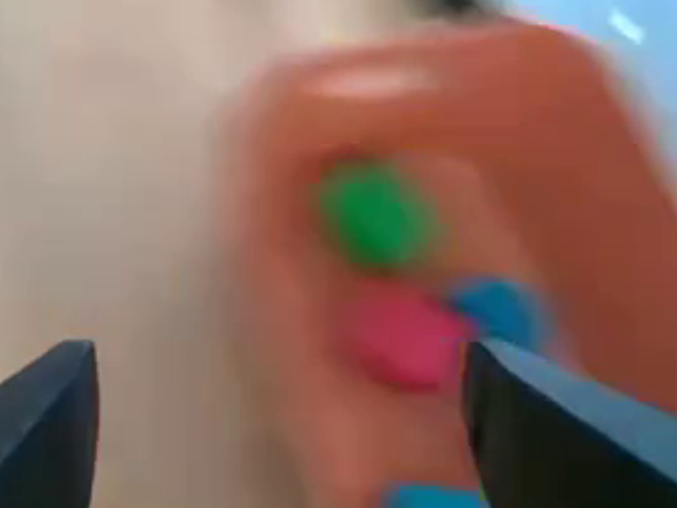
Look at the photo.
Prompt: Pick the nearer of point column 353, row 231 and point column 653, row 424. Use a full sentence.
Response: Between point column 353, row 231 and point column 653, row 424, the one closer to the camera is point column 653, row 424.

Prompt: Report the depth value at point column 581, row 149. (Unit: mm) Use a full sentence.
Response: The depth of point column 581, row 149 is 286 mm.

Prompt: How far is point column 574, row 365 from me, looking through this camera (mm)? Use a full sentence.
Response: The photo places point column 574, row 365 at a depth of 312 mm.

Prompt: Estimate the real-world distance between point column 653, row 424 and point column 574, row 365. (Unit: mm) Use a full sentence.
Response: Measured point to point, point column 653, row 424 and point column 574, row 365 are 235 mm apart.

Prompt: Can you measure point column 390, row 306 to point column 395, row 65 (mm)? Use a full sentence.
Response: The estimated distance from point column 395, row 65 to point column 390, row 306 is 83 mm.

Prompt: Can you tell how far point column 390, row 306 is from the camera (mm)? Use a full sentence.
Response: In this image, the depth of point column 390, row 306 is roughly 286 mm.

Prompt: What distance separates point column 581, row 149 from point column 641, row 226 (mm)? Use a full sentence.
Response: The vector from point column 581, row 149 to point column 641, row 226 has a length of 33 mm.

